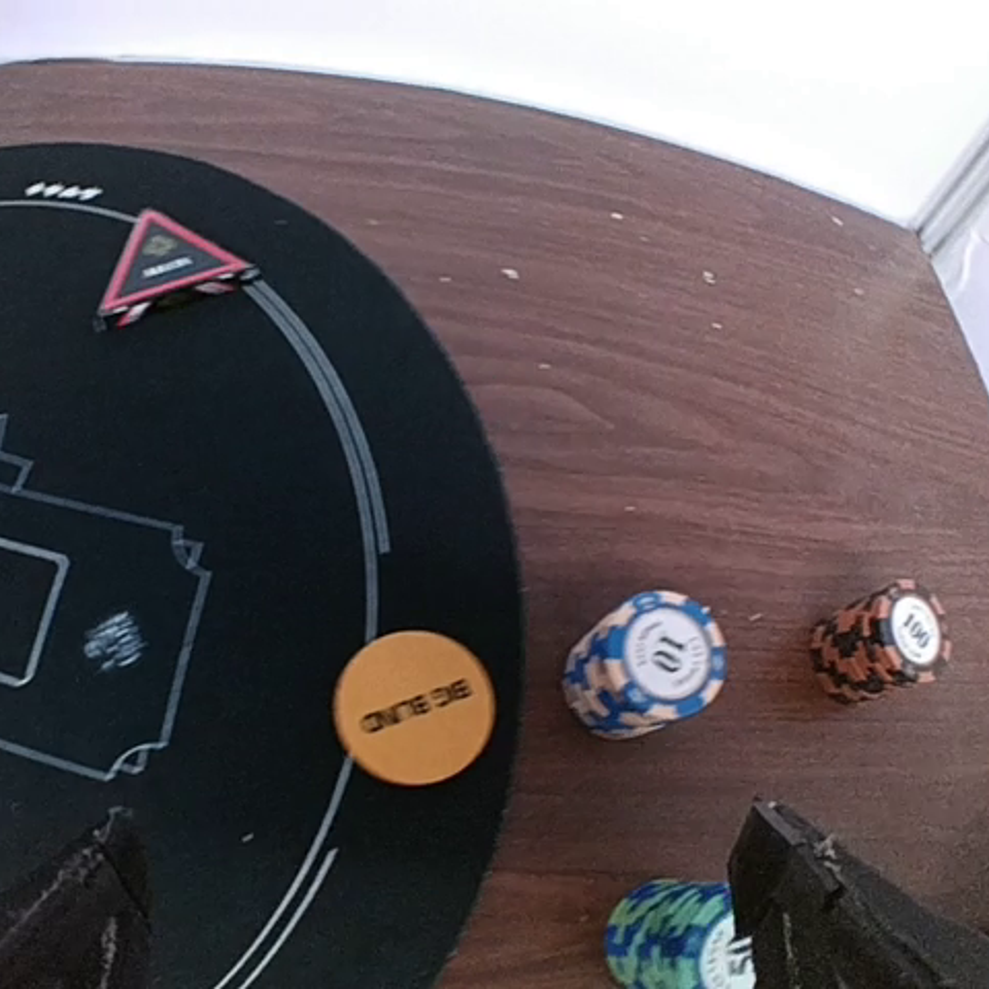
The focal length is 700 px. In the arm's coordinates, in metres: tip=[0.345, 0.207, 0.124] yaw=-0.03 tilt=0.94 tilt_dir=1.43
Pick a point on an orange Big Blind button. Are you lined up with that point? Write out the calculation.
Orange Big Blind button: at (415, 699)
Going straight down, the gripper lands at: (393, 856)
Error right in the image ≈ 0.006 m
Error up in the image ≈ 0.049 m
Image right, in the arm's axes = (cos(yaw), sin(yaw)) = (cos(-0.03), sin(-0.03)) = (1.000, -0.030)
Image up, in the arm's axes = (-sin(yaw), cos(yaw)) = (0.030, 1.000)
Move = error right × image right + error up × image up = 0.006 × (1.000, -0.030) + 0.049 × (0.030, 1.000) = (0.007, 0.049) m
Goal = tip + move = (0.345, 0.207) + (0.007, 0.049) = (0.352, 0.256) m
Length of the move = √(0.007² + 0.049²) = 0.049 m
Lined up (within 0.02 m)? 0.049 ≥ 0.02, so no
